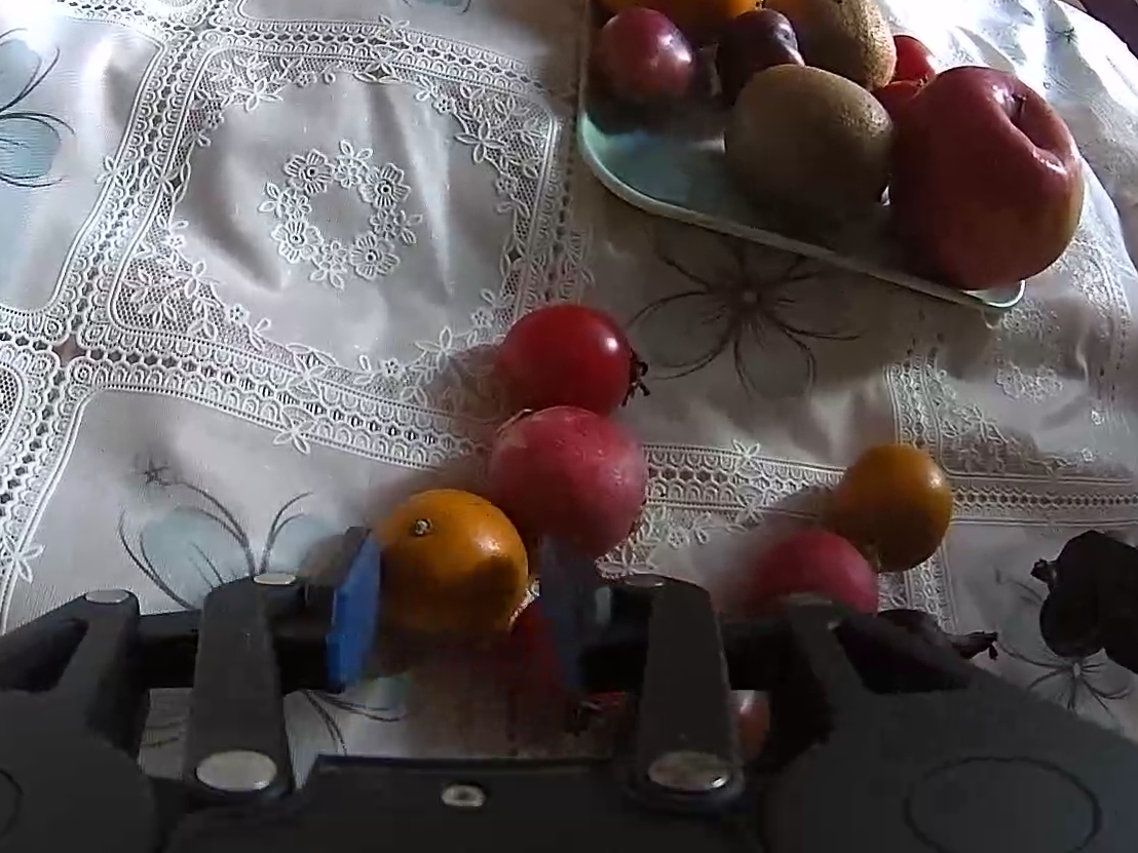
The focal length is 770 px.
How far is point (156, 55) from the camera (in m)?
0.223
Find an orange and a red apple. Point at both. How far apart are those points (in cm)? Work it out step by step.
Orange: pixel (455, 560), depth ≈ 15.9 cm
Red apple: pixel (985, 162), depth ≈ 19.4 cm
Offset in the image plane ≈ 19.6 cm
Depth offset = 19.4 − 15.9 = 3.5 cm
Distance = √(offset in the image plane² + depth offset²) = √(19.6² + 3.5²) = 19.9 cm
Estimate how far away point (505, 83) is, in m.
0.238
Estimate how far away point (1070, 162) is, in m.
0.189
